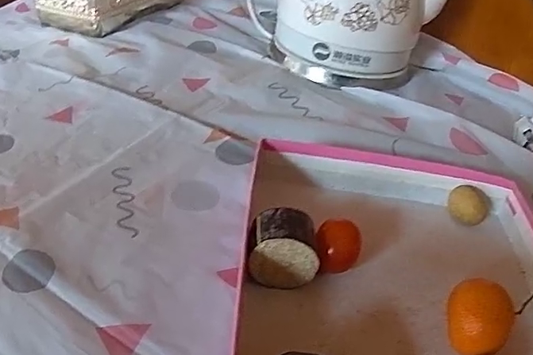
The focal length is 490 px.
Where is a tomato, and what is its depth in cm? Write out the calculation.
Location: (340, 234)
Endpoints: (338, 219), (338, 272)
Size in pixels = 272 − 219 = 53 px
Actual size ≈ 2.7 cm
Depth = focal length × actual size / size in pixels = 490 × 2.7 / 53 = 25.0 cm
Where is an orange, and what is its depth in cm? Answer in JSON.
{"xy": [480, 310], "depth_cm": 21.3}
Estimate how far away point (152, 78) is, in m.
0.413
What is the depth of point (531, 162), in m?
0.379
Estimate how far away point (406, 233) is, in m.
0.297
